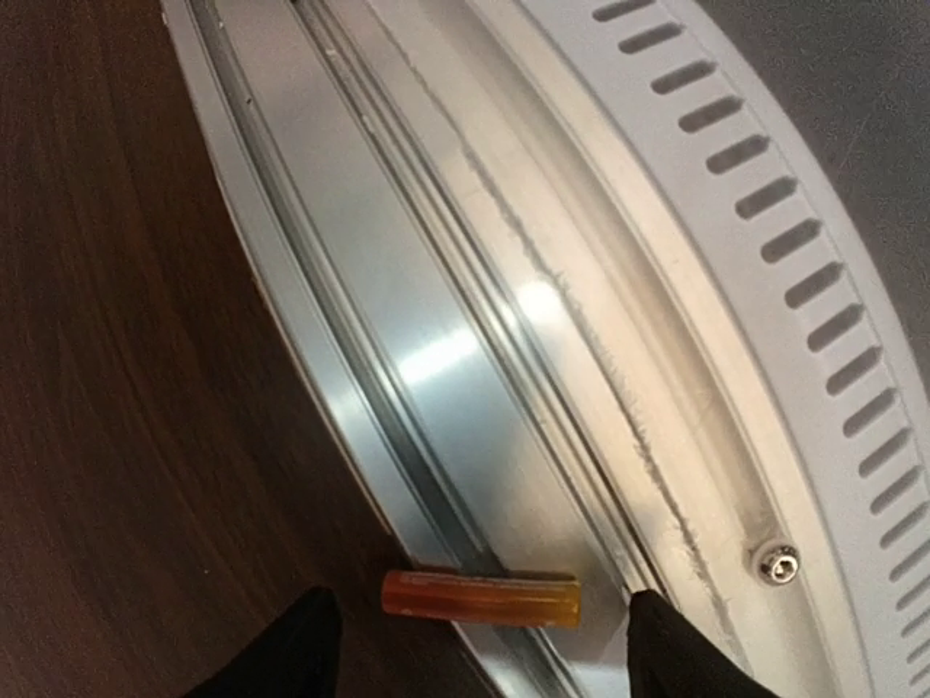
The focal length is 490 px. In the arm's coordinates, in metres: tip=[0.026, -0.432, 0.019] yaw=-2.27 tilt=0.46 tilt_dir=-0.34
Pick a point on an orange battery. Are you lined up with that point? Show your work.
Orange battery: at (480, 596)
Where the gripper would land: (486, 608)
Error right in the picture ≈ -0.002 m
Error up in the picture ≈ 0.002 m
Picture right, in the arm's axes = (cos(yaw), sin(yaw)) = (cos(-2.27), sin(-2.27)) = (-0.644, -0.765)
Picture up, in the arm's axes = (-sin(yaw), cos(yaw)) = (0.765, -0.644)
Move = error right · picture right + error up · picture up = -0.002 · (-0.644, -0.765) + 0.002 · (0.765, -0.644) = (0.003, 0.000) m
Target = tip + move = (0.026, -0.432) + (0.003, 0.000) = (0.029, -0.432) m
Length of the move = √(0.003² + 0.000²) = 0.003 m
Lined up (within 0.02 m)? 0.003 < 0.02, so yes
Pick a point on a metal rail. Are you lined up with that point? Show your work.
Metal rail: at (438, 365)
Where the gripper would land: (486, 608)
Error right in the picture ≈ -0.013 m
Error up in the picture ≈ 0.052 m
Picture right, in the arm's axes = (cos(yaw), sin(yaw)) = (cos(-2.27), sin(-2.27)) = (-0.644, -0.765)
Picture up, in the arm's axes = (-sin(yaw), cos(yaw)) = (0.765, -0.644)
Move = error right · picture right + error up · picture up = -0.013 · (-0.644, -0.765) + 0.052 · (0.765, -0.644) = (0.048, -0.024) m
Target = tip + move = (0.026, -0.432) + (0.048, -0.024) = (0.074, -0.456) m
Length of the move = √(0.048² + (-0.024)²) = 0.054 m
Lined up (within 0.02 m)? 0.054 ≥ 0.02, so no
